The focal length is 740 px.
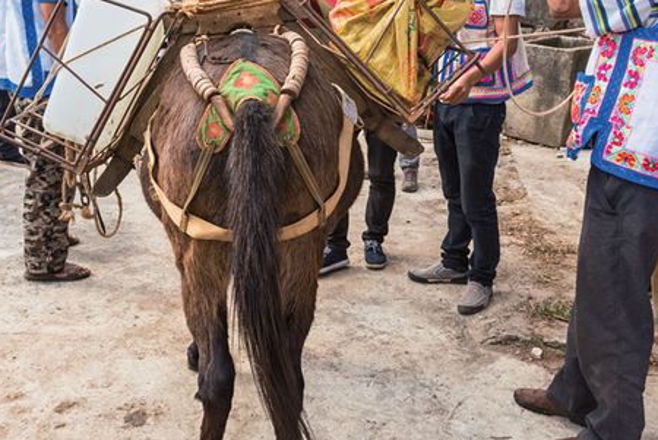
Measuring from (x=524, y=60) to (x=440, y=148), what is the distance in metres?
0.59

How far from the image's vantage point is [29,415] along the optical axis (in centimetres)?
274

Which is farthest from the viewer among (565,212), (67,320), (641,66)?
(565,212)

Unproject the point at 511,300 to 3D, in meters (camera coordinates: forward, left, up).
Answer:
(3.83, -0.92, -0.40)

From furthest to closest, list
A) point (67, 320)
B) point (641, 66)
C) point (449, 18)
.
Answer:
point (67, 320)
point (449, 18)
point (641, 66)

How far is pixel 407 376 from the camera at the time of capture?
10.2ft

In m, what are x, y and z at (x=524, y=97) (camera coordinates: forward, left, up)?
(7.00, -1.86, 1.17)

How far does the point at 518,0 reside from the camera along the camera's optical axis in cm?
331

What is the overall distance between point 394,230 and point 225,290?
272cm

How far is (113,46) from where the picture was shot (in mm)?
2641

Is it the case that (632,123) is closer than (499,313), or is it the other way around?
(632,123)

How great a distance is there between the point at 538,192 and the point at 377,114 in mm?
3036

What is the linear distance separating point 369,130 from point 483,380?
1.13 metres

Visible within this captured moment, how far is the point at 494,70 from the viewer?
3304mm

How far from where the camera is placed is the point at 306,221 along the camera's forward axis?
7.00 ft

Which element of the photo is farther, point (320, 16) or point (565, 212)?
point (565, 212)

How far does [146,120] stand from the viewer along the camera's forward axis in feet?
8.15

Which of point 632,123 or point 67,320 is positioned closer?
point 632,123

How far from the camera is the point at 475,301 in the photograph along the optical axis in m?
3.67

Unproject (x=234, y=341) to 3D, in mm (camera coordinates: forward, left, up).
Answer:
(2564, 324, -412)

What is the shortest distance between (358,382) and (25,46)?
2.32 m

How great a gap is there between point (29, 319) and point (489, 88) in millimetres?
2377

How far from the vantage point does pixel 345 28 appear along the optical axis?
8.49 ft
